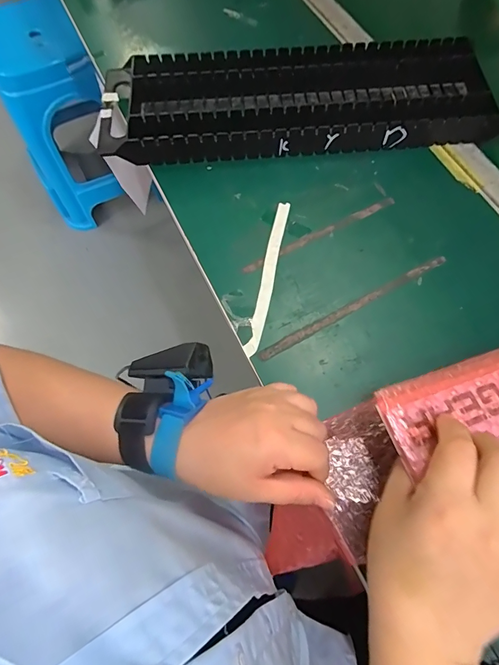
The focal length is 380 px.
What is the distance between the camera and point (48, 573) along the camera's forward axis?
0.527 ft

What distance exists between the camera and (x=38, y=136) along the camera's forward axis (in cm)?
110.8

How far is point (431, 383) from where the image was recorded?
26.1 cm

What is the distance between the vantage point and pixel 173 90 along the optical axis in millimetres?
454

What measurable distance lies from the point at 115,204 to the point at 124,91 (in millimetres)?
939

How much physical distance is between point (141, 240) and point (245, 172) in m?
1.089

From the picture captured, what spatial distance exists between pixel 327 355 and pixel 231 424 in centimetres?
11.7

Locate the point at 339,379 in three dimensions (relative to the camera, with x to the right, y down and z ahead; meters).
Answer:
(0.080, 0.042, 0.322)

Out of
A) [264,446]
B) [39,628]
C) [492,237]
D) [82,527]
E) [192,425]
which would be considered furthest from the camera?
[492,237]

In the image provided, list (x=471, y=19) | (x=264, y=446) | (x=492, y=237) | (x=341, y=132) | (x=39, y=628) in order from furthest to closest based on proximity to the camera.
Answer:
1. (x=471, y=19)
2. (x=341, y=132)
3. (x=492, y=237)
4. (x=264, y=446)
5. (x=39, y=628)

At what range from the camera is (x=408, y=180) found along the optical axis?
404 mm

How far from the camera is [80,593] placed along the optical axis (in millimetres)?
163

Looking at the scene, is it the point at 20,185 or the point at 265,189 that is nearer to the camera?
the point at 265,189

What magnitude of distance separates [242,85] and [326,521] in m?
0.467

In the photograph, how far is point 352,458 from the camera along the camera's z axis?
0.959ft

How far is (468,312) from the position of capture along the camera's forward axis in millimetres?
336

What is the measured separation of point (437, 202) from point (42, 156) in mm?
1156

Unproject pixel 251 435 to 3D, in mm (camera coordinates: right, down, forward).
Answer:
(2, 68, 247)

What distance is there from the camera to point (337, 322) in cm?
34.3

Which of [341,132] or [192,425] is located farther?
[341,132]

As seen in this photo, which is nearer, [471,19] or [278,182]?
[278,182]

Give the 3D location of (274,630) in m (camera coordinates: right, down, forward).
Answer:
(0.020, 0.223, 0.273)

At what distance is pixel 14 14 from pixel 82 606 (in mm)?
1328
